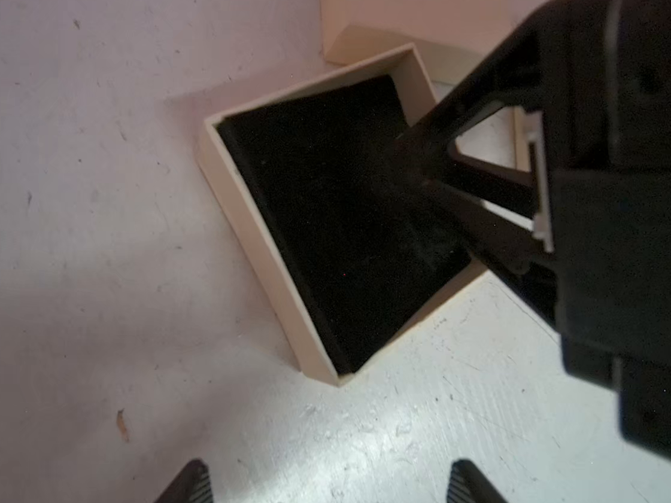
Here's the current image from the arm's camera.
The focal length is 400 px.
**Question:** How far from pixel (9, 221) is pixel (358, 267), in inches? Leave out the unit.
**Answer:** 4.3

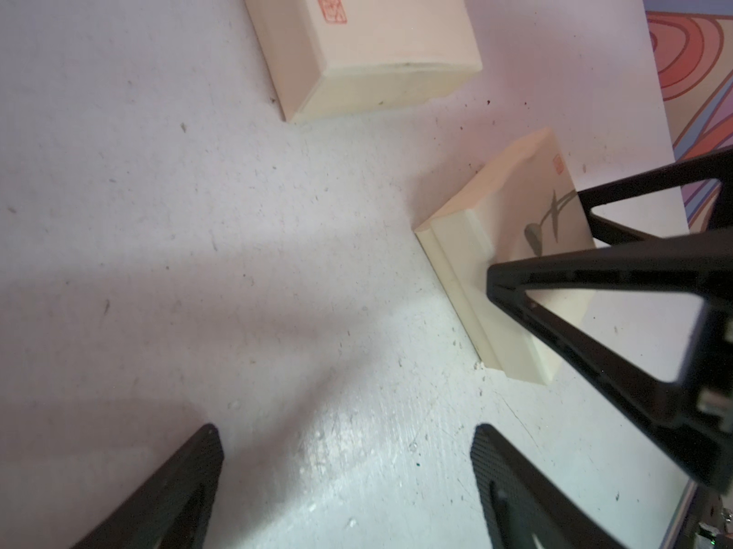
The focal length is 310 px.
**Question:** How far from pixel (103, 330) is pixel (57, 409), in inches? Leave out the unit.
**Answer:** 0.8

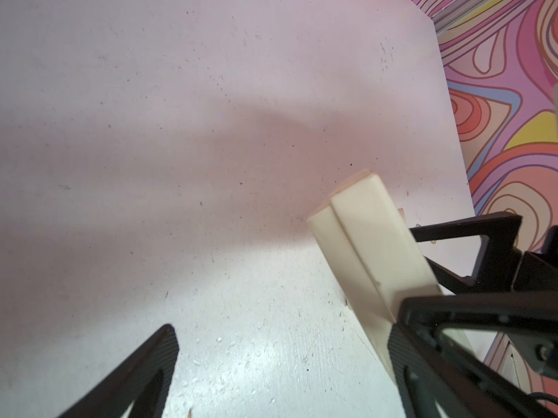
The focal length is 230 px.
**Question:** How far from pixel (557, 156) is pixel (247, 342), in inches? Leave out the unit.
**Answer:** 27.3

